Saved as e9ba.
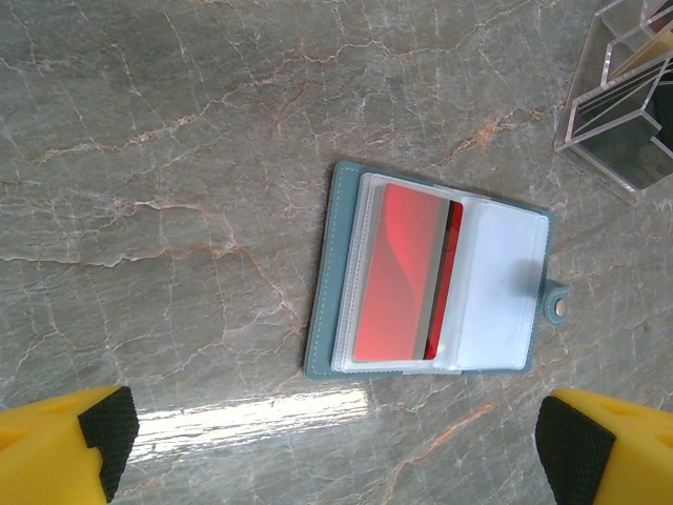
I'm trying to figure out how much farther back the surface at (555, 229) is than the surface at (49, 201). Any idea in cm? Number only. 12.5
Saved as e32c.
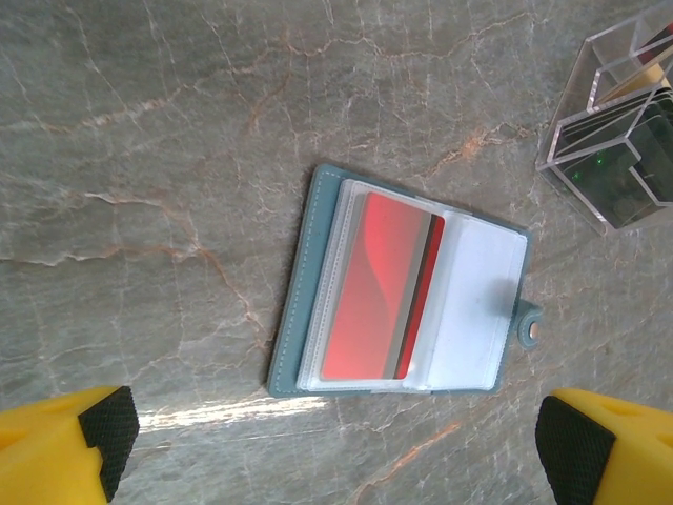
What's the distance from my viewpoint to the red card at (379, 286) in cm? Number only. 19.6
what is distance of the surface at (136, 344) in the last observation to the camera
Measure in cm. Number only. 15.3
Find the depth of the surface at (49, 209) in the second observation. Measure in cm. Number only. 13.4
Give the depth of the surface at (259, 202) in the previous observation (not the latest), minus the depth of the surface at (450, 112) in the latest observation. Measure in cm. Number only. -3.5
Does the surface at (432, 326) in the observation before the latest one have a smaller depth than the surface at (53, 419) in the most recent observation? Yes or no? No
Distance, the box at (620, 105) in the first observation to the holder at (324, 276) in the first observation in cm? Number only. 19.7
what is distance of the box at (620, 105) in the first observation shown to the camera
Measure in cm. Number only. 23.3
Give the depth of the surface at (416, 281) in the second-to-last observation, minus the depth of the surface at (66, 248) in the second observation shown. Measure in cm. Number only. 7.4
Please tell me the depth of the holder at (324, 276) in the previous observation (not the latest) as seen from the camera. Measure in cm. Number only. 19.2
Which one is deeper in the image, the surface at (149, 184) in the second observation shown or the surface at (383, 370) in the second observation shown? surface at (383, 370) in the second observation shown
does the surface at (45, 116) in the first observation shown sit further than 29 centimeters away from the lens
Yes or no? No
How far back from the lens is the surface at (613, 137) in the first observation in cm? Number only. 24.2
